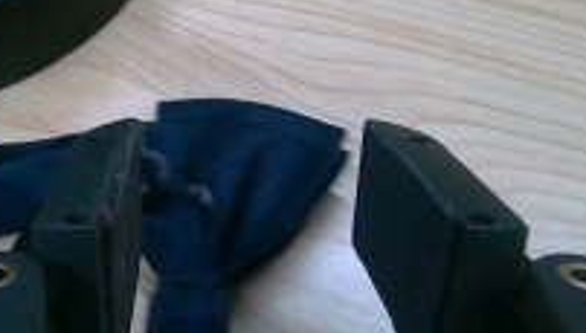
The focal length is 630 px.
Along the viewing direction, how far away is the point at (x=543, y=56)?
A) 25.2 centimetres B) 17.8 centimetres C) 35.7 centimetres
B) 17.8 centimetres

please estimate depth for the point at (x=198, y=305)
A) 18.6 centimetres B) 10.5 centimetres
B) 10.5 centimetres

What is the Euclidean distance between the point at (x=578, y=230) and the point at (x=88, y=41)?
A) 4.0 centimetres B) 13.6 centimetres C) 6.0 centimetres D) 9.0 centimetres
B) 13.6 centimetres

